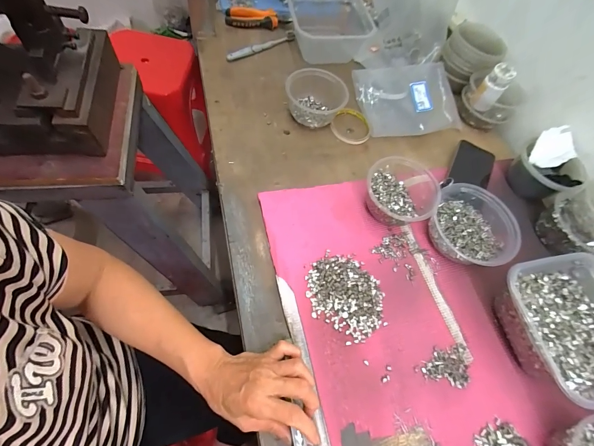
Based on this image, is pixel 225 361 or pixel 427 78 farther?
pixel 427 78

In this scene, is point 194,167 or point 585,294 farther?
point 194,167

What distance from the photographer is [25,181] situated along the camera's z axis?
0.484 meters

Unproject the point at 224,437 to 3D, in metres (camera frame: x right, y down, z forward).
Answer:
(-0.194, 0.572, 0.803)

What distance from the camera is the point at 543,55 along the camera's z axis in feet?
2.317

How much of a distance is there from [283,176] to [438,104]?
371 millimetres

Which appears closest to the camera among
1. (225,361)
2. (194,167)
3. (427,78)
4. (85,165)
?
(225,361)

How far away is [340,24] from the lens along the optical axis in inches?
27.45

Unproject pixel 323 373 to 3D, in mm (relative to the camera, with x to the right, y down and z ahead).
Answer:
(34, 190, 379)

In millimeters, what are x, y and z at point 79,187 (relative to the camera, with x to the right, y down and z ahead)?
(-376, -61, 517)

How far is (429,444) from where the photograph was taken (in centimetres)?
35.9

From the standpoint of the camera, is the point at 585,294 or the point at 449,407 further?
the point at 585,294

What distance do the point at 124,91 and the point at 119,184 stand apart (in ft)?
0.696

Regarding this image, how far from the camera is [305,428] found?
30.8 cm

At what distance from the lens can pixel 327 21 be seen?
0.708 m

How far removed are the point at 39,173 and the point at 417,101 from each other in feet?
2.310

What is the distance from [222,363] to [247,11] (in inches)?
27.59

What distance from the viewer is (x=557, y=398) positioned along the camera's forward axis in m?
0.400

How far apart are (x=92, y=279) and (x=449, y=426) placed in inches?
18.64

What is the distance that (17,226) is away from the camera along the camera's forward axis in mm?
256

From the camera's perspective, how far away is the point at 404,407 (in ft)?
1.228

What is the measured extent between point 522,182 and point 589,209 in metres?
0.110

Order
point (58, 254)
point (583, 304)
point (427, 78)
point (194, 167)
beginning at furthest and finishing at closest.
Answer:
1. point (194, 167)
2. point (427, 78)
3. point (583, 304)
4. point (58, 254)
